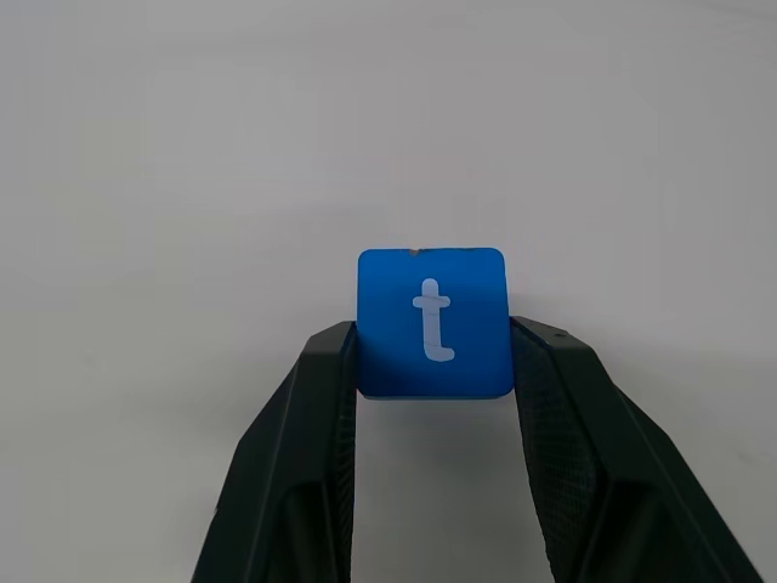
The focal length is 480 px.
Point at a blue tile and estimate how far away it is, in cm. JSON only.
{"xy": [432, 318], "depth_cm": 9.4}
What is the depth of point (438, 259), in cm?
9.9
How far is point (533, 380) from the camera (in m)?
0.08
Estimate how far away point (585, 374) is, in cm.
7.1
